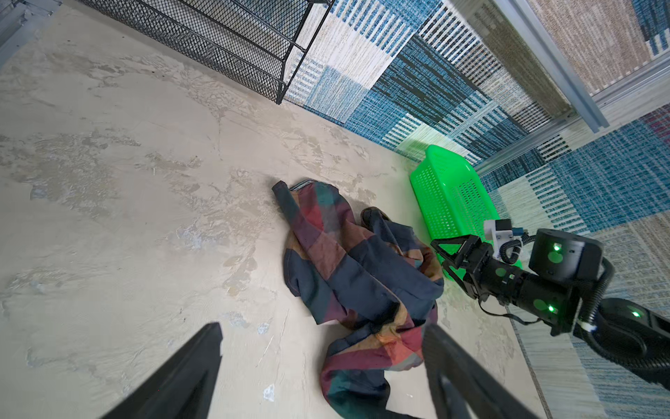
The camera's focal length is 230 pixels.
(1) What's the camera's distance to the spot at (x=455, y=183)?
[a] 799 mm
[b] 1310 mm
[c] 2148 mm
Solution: [a]
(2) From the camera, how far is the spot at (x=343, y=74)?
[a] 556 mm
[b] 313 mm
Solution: [a]
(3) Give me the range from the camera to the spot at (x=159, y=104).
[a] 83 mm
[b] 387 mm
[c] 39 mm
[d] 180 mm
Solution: [b]
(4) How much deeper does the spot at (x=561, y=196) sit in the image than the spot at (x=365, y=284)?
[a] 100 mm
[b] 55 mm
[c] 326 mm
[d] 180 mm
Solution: [c]
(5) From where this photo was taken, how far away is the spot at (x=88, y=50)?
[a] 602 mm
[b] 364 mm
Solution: [b]
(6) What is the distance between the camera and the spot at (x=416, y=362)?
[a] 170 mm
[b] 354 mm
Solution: [b]
